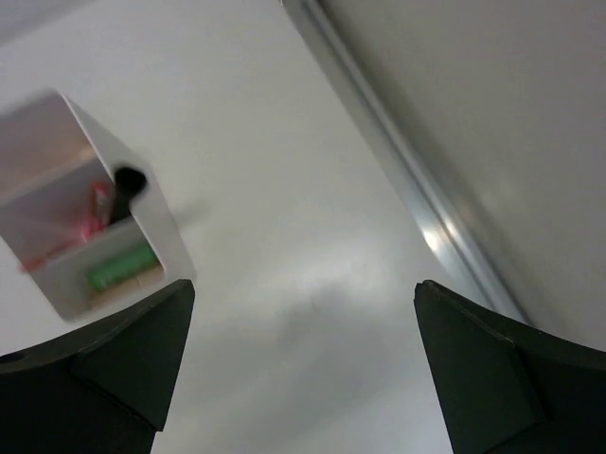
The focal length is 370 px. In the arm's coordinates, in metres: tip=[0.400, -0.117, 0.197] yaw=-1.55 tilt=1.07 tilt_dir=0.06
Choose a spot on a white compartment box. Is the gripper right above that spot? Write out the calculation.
White compartment box: at (55, 148)
Going straight down, the gripper lands at: (322, 300)
Gap right in the image ~ -0.216 m
Gap up in the image ~ 0.124 m
Image right, in the arm's axes = (cos(yaw), sin(yaw)) = (cos(-1.55), sin(-1.55)) = (0.021, -1.000)
Image up, in the arm's axes = (-sin(yaw), cos(yaw)) = (1.000, 0.021)
Move = gap right * image right + gap up * image up = -0.216 * (0.021, -1.000) + 0.124 * (1.000, 0.021) = (0.119, 0.219) m
New position = tip + move = (0.400, -0.117) + (0.119, 0.219) = (0.519, 0.102) m
Length of the move = sqrt(0.119**2 + 0.219**2) = 0.249 m
Lined up (within 0.02 m)? 0.249 >= 0.02, so no
